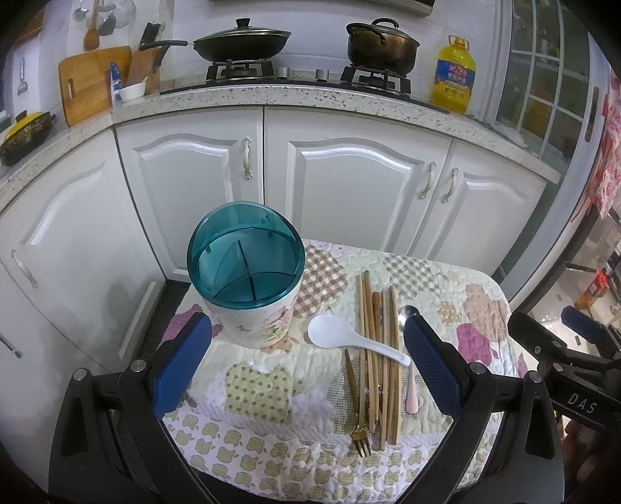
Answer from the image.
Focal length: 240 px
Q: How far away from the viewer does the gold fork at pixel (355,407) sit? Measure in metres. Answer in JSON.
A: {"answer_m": 0.234}
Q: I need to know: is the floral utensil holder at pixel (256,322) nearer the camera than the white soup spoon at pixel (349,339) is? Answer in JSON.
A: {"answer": true}
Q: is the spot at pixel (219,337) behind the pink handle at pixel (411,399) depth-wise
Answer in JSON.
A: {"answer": true}
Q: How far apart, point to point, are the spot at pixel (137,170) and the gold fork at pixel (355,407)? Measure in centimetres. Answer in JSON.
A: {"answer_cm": 76.2}
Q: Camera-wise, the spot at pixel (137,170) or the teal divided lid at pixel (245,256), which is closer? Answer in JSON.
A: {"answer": "teal divided lid at pixel (245,256)"}
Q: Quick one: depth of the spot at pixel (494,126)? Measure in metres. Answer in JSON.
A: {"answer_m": 0.533}
